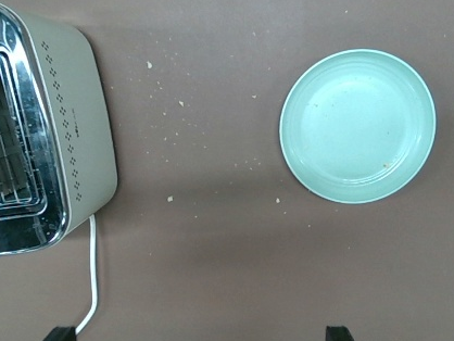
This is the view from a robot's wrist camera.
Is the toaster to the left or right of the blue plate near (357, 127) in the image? left
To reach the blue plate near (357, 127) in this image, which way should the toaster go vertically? down
